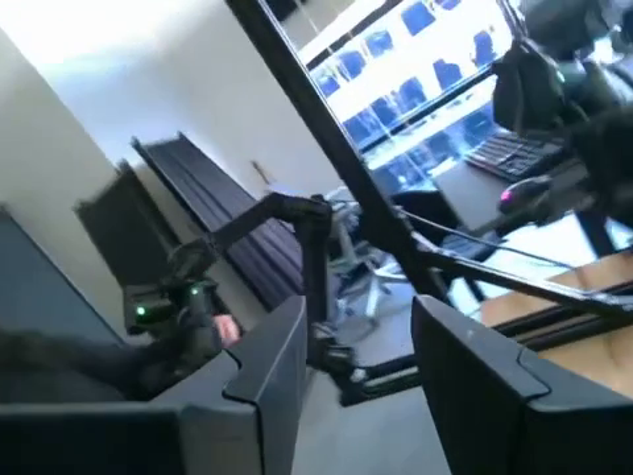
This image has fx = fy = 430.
For pixel (x=89, y=189) versus pixel (x=499, y=197), the deeper object is pixel (x=89, y=189).
From the camera's viewpoint, the closer of pixel (x=223, y=160) and pixel (x=170, y=231) is pixel (x=170, y=231).
The distance between the lens and pixel (x=132, y=66) is 11.3 feet.
The z-distance from the camera to pixel (x=150, y=74) is 11.7 feet.
In camera coordinates, pixel (x=288, y=144) has a depth of 11.7 feet.
